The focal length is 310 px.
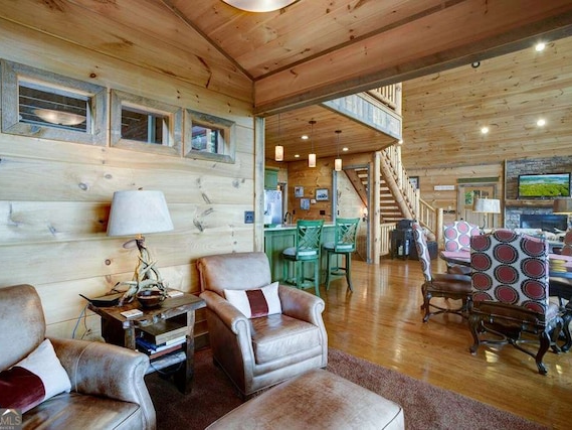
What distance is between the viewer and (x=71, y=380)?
1429 mm

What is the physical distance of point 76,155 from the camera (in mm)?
1992

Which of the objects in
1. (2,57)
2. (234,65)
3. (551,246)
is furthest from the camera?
(551,246)

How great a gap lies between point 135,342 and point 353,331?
2195 mm

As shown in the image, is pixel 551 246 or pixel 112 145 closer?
pixel 112 145

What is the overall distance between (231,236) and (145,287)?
1070 mm

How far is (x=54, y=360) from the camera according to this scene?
1.44m

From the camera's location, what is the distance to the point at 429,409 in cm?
199

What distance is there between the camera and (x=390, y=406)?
1.37m

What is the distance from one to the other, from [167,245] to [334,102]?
2756mm

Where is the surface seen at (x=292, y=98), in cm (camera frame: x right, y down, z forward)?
(5, -106, 279)

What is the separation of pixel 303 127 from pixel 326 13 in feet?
9.74

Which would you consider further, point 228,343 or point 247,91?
point 247,91

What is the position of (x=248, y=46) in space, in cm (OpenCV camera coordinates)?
(-33, -147, 268)

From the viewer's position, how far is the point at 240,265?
2.69 metres

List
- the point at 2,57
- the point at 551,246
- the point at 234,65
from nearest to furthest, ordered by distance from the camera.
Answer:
1. the point at 2,57
2. the point at 234,65
3. the point at 551,246

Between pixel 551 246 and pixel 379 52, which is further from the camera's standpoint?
pixel 551 246

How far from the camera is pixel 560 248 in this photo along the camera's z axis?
445 centimetres

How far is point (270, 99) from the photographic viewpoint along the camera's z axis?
2.98 meters

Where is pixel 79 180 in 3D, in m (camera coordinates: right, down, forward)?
(-1.37, -0.23, 2.01)

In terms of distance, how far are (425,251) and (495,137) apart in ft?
20.6

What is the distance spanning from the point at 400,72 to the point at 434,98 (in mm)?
6436

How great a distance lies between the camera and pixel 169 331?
6.50 feet
